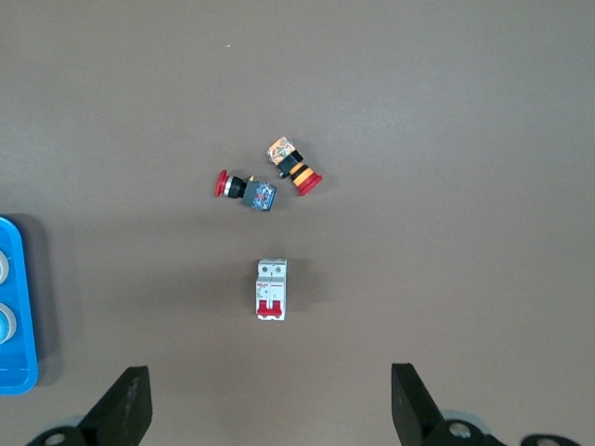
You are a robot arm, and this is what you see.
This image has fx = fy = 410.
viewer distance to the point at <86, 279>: 0.594 meters
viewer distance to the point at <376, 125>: 0.549 meters
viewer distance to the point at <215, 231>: 0.577 meters
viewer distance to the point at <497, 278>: 0.575 meters
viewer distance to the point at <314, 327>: 0.595 meters
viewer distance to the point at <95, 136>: 0.562 meters
